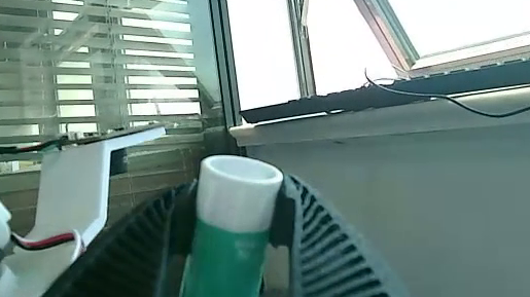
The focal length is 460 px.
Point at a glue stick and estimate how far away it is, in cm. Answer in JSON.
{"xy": [225, 255], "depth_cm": 11.8}
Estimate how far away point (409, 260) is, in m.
0.520
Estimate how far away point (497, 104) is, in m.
0.384
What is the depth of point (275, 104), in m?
0.601
